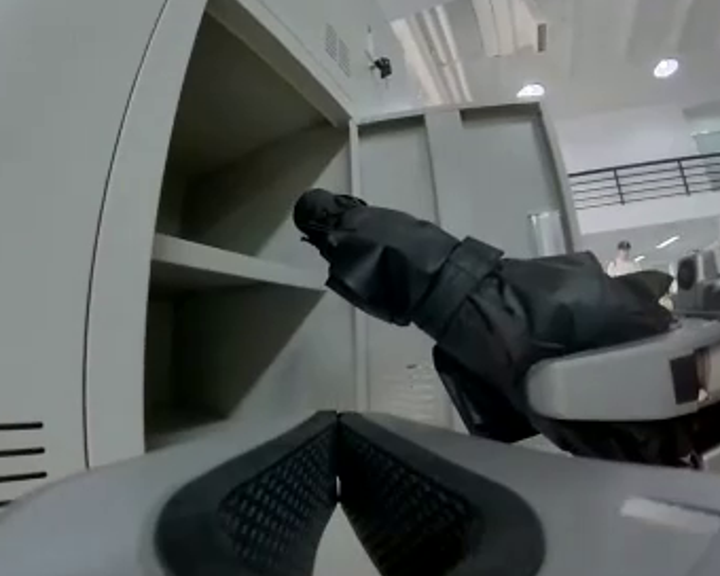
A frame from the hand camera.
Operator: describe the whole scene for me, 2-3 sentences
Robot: Wrist-level view of an open light grey cabinet with a shelf inside, next to a bundled black fabric item with a strap around it that looks like a folded umbrella. Another grey robot part is on the right by the black item, and this camera's own gripper fingers are at the bottom. Behind that is a bright indoor space with ceiling lights and a black railing on an upper level.
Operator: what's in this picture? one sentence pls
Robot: A robot gripper's view of a strapped black fabric bundle, likely a folded umbrella, in front of an open grey cabinet in a bright indoor space.
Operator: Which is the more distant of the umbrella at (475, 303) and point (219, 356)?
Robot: point (219, 356)
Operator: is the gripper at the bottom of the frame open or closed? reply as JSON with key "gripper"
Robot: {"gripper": "closed"}
